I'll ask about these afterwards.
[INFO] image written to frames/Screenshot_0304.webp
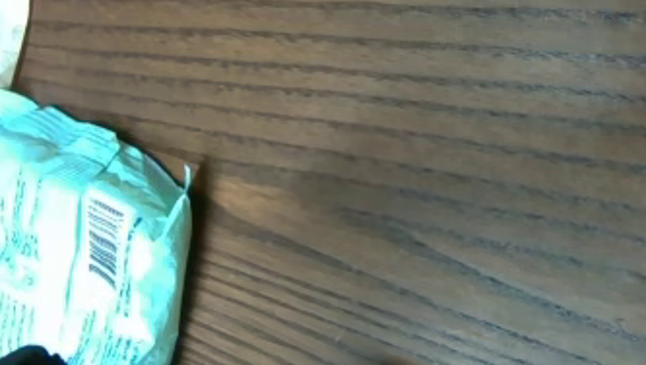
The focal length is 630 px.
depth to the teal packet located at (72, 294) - 7 in.
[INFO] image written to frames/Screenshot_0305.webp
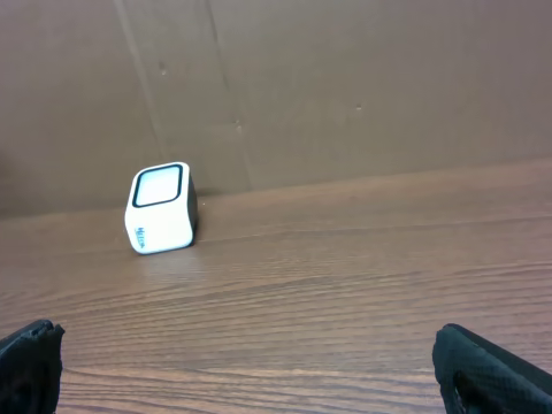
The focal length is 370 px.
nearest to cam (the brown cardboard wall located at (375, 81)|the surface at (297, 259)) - The surface at (297, 259).
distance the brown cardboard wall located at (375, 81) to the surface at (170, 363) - 18 in.
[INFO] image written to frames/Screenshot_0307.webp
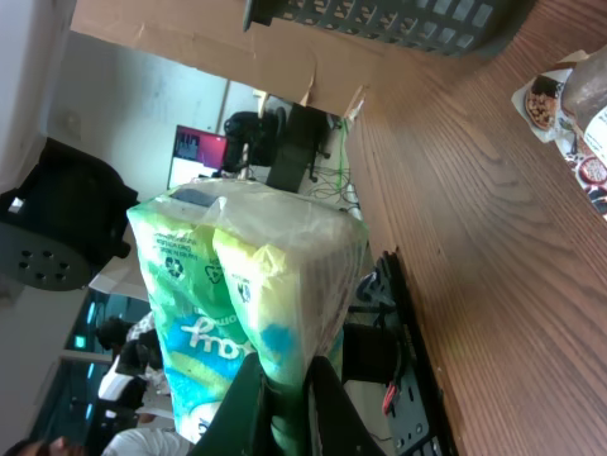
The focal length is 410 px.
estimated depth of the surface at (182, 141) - 119 in.
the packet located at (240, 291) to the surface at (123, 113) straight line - 197 in.
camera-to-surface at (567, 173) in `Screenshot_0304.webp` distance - 5 in.
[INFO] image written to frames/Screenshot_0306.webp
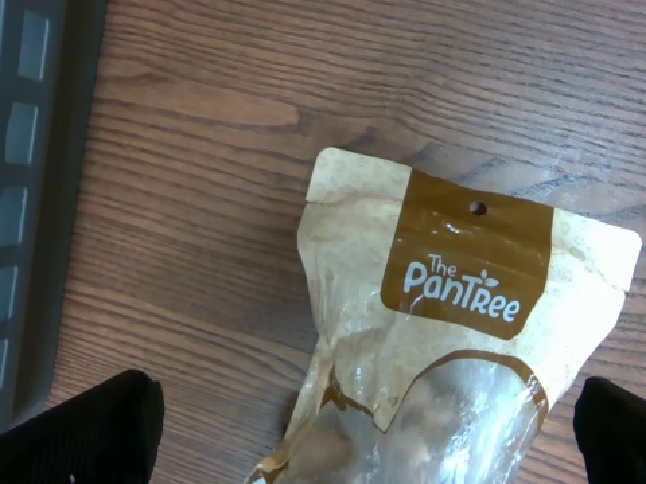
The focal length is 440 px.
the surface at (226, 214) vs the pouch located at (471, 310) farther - The surface at (226, 214).
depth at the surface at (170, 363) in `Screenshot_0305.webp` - 13 in.
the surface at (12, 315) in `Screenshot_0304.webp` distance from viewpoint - 8 in.
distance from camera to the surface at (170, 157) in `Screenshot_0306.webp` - 9 in.
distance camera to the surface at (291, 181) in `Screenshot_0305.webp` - 25 in.
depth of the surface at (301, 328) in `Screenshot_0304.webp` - 7 in.
